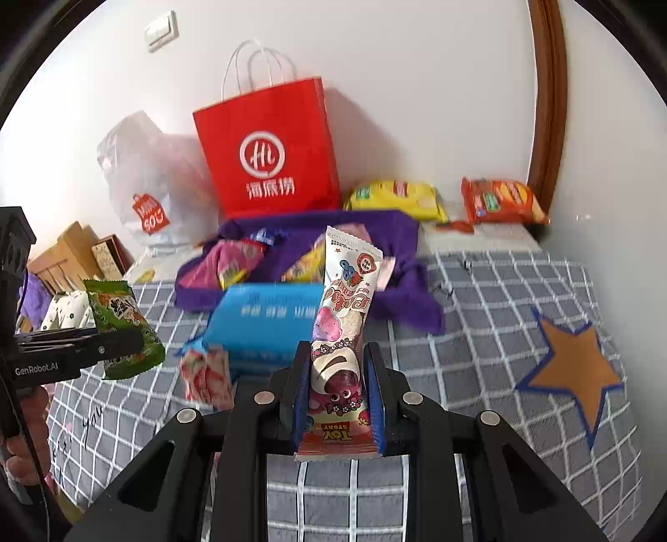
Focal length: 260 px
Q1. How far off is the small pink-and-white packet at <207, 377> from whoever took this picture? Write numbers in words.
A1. Twenty-two centimetres.

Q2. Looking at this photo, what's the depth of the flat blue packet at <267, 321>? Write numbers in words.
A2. Twenty-three centimetres.

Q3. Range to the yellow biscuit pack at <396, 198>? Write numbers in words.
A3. Forty-four centimetres.

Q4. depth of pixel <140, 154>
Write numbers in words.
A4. Thirty-two centimetres.

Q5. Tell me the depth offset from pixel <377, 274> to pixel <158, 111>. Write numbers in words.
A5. Twenty-four centimetres.

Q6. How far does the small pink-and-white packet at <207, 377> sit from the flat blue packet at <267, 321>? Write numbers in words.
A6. Nine centimetres.

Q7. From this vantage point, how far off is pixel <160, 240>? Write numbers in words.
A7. Forty-six centimetres.

